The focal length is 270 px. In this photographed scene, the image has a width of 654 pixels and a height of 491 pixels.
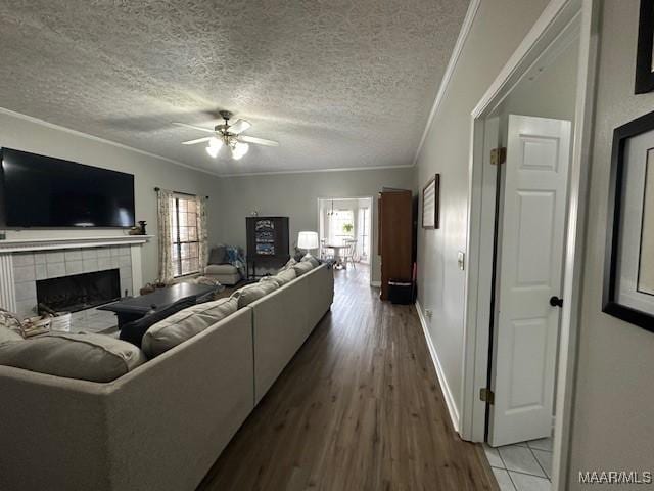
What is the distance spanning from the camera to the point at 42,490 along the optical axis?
99 centimetres

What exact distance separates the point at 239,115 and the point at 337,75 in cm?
140

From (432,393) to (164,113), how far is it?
404cm

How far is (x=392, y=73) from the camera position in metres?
2.29

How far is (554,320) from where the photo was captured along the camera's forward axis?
1615mm

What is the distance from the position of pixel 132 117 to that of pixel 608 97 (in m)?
4.24

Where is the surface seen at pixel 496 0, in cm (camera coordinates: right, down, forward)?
(81, -117, 127)

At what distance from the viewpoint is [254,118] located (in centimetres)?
324

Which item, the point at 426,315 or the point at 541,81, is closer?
the point at 541,81

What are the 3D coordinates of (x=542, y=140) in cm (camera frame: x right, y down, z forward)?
(124, -60, 152)

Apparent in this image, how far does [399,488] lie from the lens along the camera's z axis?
1378 mm

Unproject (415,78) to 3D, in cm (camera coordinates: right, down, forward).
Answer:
(79, -149, 236)

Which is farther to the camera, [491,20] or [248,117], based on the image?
[248,117]

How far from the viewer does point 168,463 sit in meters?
1.13

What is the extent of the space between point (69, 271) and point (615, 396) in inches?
209

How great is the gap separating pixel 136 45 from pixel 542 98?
9.08 ft

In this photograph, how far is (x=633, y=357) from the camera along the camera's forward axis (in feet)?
1.90

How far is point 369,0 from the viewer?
1.56 meters

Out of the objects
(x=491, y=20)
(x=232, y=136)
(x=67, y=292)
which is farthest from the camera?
(x=67, y=292)

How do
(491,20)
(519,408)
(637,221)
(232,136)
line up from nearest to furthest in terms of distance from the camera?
(637,221) < (491,20) < (519,408) < (232,136)

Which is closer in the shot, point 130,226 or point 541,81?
point 541,81

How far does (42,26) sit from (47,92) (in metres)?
1.31

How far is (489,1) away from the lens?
53.2 inches
